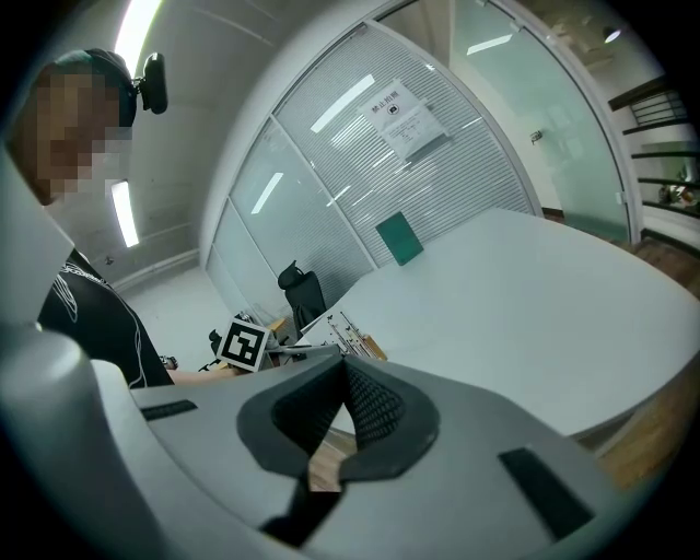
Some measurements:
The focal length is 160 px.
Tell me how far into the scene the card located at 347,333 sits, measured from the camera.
0.313 metres
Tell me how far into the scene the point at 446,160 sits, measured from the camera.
0.747 metres
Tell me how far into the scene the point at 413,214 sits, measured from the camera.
0.961 metres
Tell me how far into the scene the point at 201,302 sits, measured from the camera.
2.772 metres
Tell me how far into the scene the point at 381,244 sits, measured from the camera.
1.138 metres
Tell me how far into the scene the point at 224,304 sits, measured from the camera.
3.058 metres
